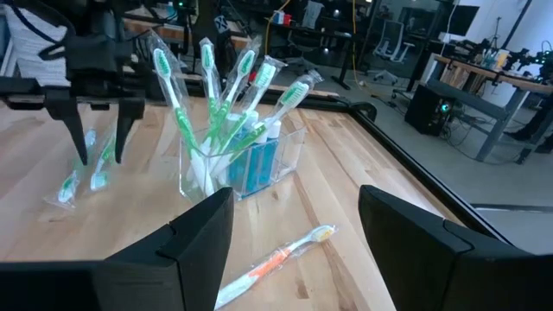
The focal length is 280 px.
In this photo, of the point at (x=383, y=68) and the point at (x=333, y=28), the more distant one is the point at (x=383, y=68).
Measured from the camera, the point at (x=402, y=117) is 3.65 m away.
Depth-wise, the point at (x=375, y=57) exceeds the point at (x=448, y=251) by 5.19 m.
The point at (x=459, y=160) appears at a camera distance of 2.77 m.
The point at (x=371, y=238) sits 0.11 m from the camera.
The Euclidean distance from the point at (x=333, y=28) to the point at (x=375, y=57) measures 1.49 m.
